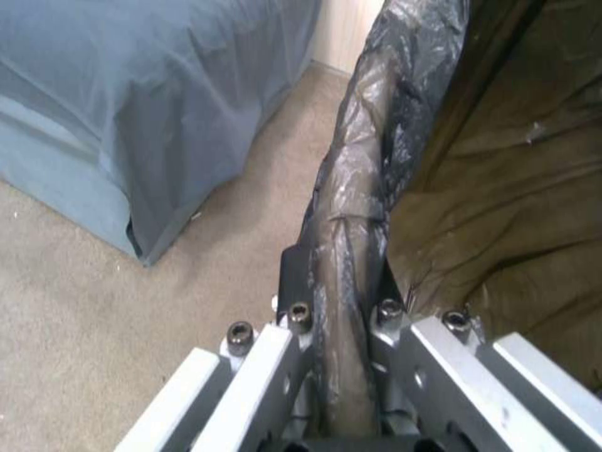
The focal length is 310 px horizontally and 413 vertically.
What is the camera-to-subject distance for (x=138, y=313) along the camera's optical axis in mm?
461

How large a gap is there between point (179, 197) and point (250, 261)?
18.1 centimetres

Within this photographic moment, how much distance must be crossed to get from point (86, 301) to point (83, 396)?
11.3cm

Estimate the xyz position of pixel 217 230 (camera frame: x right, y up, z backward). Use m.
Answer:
(-0.149, 0.000, -0.572)

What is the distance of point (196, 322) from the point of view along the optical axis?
0.47 metres

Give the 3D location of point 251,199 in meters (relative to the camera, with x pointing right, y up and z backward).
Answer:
(-0.094, 0.046, -0.626)

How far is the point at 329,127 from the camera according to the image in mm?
822

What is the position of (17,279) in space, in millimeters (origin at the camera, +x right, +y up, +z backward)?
(-419, -55, -460)

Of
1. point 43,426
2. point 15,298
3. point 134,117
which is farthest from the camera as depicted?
point 15,298

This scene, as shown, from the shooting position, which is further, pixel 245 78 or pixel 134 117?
pixel 245 78

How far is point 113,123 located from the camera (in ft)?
0.93

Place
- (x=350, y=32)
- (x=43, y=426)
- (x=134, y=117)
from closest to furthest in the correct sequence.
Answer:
(x=134, y=117)
(x=43, y=426)
(x=350, y=32)

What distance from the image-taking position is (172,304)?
18.77 inches

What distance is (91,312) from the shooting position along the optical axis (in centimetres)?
44.9

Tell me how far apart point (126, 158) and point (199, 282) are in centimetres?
23.4

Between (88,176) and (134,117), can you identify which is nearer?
(134,117)

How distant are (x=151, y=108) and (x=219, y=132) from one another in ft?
0.36

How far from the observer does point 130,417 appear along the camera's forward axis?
1.266ft

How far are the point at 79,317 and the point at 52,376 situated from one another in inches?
2.62

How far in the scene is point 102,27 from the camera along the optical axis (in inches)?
11.83

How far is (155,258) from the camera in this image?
1.664 ft

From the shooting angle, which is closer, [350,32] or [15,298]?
[15,298]

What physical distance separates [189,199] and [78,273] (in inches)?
8.99
